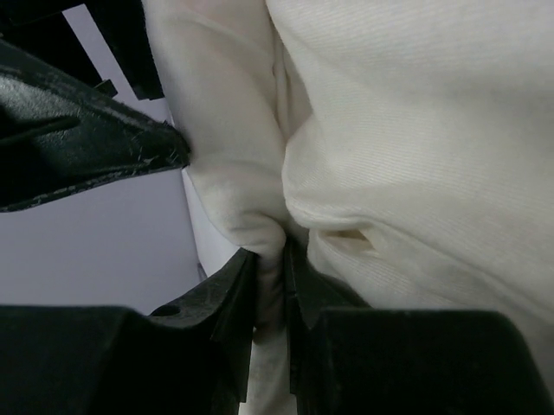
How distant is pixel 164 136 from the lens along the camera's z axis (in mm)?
105

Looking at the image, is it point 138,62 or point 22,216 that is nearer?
point 138,62

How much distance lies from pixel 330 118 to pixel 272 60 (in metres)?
0.03

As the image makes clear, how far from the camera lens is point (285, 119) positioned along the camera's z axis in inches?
4.48

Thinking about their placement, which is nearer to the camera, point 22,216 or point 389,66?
point 389,66

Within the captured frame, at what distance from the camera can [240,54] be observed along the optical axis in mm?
102

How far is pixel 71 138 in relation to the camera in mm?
110

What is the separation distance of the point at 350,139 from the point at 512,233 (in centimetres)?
4.3

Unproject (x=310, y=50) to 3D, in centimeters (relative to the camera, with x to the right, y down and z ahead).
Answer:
(0.7, -4.1, 8.9)

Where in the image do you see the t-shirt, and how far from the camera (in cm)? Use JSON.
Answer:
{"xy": [407, 130], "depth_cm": 7.1}

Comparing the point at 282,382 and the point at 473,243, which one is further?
the point at 282,382

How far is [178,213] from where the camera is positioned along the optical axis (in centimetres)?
60.7

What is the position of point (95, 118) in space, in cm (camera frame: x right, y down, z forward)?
(-5.8, -2.7, 10.4)

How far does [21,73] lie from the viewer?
3.88 inches

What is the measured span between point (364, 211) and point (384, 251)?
0.43 inches

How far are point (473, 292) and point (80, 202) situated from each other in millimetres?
596

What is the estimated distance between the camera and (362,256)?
0.292 feet

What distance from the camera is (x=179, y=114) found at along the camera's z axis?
4.26 inches
